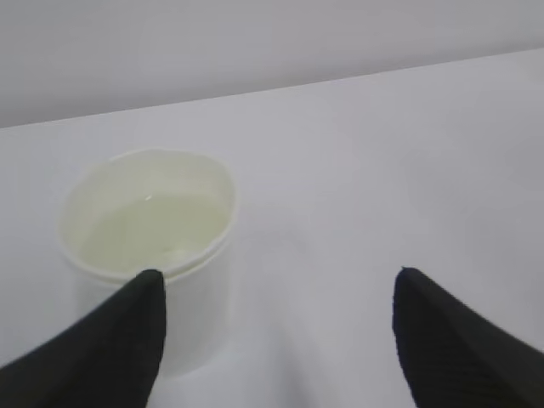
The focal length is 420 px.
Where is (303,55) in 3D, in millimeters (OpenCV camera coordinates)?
(34, -147, 458)

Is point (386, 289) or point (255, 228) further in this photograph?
point (255, 228)

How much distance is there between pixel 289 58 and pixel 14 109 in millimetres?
274

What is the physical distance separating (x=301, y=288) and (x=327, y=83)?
28.0 centimetres

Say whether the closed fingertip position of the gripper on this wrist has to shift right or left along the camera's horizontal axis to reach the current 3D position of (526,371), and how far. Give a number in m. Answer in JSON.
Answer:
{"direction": "right", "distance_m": 0.040}

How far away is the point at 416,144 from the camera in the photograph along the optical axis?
1.161 ft

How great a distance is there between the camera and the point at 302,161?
1.091ft

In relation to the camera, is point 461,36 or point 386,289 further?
point 461,36

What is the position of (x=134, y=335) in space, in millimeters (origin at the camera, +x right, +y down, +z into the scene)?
(-32, 34, 97)

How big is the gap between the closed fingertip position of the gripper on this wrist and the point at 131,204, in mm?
96

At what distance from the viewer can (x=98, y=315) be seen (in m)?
0.091

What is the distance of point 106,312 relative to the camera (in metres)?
0.092

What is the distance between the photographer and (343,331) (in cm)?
21.3

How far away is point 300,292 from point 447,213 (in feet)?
0.404

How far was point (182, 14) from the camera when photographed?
38.7 cm

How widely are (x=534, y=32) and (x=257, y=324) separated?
0.548 m

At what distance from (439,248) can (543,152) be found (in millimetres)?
162

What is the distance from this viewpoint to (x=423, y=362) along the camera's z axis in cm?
9.9

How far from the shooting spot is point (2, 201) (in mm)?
289

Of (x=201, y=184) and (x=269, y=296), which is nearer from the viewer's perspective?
(x=201, y=184)

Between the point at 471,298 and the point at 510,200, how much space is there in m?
0.104

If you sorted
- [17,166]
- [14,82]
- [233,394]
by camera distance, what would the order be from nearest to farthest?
[233,394] < [17,166] < [14,82]

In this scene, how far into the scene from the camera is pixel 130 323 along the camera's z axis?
3.72 inches

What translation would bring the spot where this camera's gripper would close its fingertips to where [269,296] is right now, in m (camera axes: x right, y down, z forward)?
(-0.004, 0.026, 0.109)

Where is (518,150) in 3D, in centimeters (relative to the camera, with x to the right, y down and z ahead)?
(20.4, -3.3, 34.9)

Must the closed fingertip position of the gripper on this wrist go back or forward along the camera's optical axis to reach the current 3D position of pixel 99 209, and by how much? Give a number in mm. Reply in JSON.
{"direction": "forward", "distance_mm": 53}

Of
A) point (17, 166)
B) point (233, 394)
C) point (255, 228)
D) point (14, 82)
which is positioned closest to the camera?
point (233, 394)
